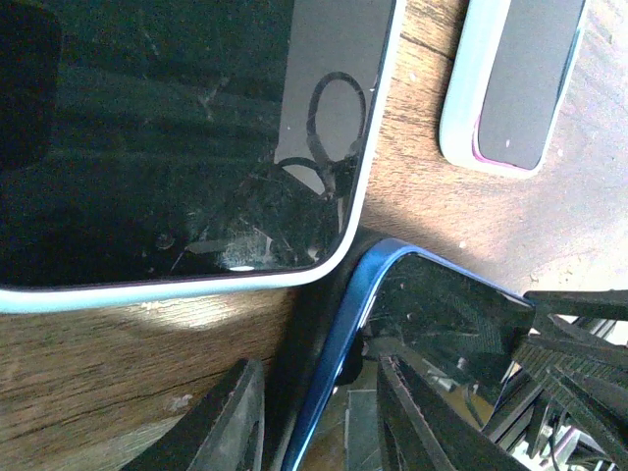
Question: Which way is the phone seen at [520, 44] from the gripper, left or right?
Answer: Right!

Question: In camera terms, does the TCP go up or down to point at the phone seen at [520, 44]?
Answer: Nudge it up.

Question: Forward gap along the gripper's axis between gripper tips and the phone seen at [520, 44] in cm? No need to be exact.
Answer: About 6 cm.

